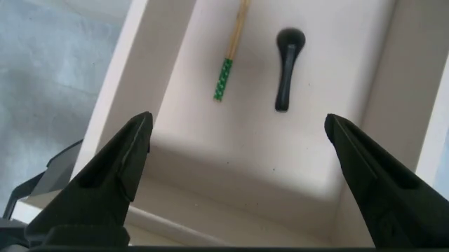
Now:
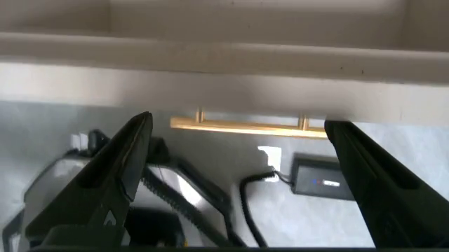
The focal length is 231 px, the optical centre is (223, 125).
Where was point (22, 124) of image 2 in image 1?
[49, 137]
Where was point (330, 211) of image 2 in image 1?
out of view
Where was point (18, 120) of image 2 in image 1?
[47, 132]
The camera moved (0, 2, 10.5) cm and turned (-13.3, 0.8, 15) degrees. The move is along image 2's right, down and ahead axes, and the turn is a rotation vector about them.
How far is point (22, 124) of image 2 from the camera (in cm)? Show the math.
In image 1: (49, 137)
Lens distortion: small
Corrected for the turn = (49, 137) rotated by (13.3, -0.8, -15) degrees = (47, 129)
Shift in x = 47 − 22 = 25 px
Pixels from centre = 47 − 223 = -176 px
Depth = (focal length × move right − pixels from centre × move ahead) / shift = (231 × 0 − (-176) × 10.5) / 25 = (0 − (-1848)) / 25 = 1848 / 25 = 73.9 cm
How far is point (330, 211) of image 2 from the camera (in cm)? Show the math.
In image 1: out of view, so can't triangulate
Estimated depth ≈ 67.6 cm
